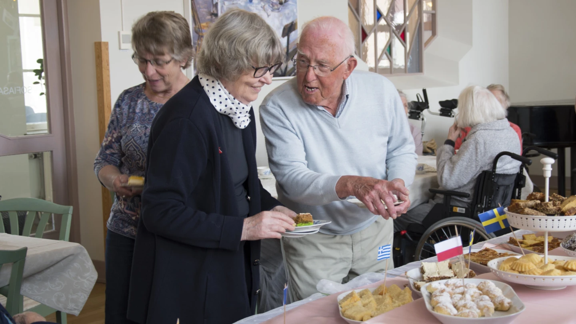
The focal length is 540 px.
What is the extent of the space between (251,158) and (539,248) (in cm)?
99

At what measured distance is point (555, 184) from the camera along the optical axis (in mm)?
8109

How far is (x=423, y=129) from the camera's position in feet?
22.3

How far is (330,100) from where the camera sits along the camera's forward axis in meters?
1.98

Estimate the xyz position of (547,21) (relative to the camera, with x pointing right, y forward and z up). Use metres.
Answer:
(3.98, 8.33, 2.16)

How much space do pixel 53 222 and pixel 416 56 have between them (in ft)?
18.7

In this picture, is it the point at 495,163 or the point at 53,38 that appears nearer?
the point at 495,163

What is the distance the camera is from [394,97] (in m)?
2.08

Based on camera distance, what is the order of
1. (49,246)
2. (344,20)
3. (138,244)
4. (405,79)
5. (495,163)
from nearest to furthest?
1. (138,244)
2. (49,246)
3. (495,163)
4. (344,20)
5. (405,79)

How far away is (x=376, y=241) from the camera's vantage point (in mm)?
2078

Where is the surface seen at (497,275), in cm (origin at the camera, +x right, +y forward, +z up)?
(54, 139, -29)

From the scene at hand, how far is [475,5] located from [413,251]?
216 inches

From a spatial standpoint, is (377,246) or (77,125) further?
(77,125)

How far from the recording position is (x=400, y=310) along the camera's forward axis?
1.25 meters

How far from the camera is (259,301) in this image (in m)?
2.88

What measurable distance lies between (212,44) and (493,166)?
95.3 inches

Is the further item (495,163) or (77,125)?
(77,125)

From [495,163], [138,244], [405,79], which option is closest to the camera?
[138,244]

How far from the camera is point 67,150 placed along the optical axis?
163 inches

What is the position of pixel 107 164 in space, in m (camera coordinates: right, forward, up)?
(-0.66, 1.98, -0.01)

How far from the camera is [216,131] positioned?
1.46 m

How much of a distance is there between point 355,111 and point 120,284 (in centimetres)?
104

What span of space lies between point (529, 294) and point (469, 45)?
7257mm
